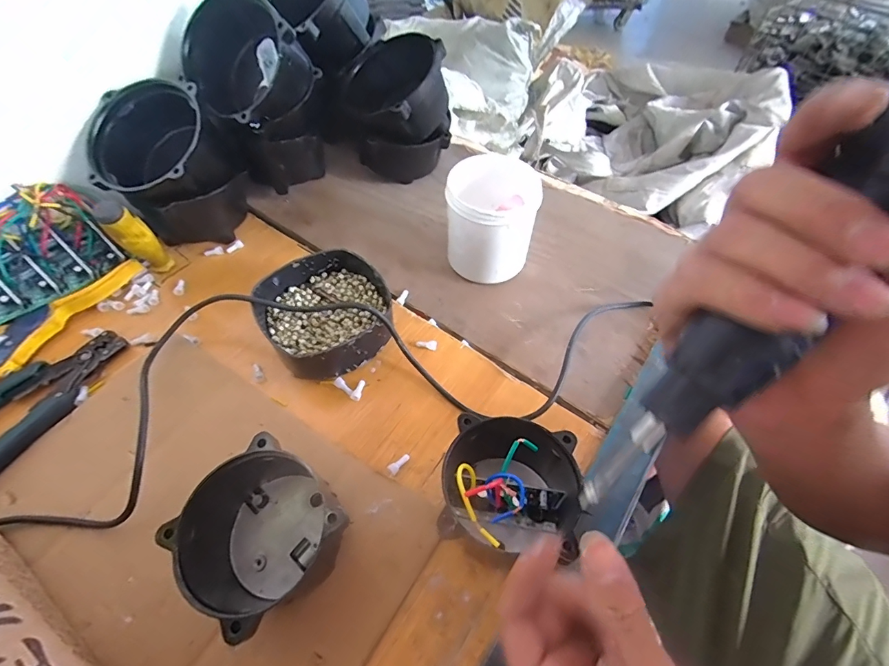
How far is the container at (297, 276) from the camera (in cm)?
41.2
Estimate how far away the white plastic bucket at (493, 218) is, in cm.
44.2
